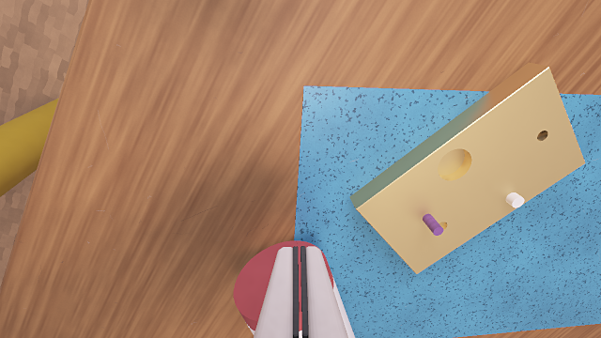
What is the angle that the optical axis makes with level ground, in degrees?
about 62°
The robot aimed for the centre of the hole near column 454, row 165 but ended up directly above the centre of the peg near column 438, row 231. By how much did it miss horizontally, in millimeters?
about 44 mm
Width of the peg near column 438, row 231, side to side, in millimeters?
about 7 mm
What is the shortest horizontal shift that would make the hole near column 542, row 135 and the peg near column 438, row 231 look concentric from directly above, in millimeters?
about 95 mm
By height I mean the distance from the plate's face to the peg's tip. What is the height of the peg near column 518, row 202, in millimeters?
about 7 mm
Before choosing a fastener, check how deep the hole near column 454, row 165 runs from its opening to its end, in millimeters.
about 8 mm
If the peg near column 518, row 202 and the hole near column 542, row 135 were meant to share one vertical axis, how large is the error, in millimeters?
about 50 mm
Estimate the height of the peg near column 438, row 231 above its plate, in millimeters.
about 16 mm
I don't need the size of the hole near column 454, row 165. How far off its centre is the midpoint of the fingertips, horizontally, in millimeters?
about 118 mm
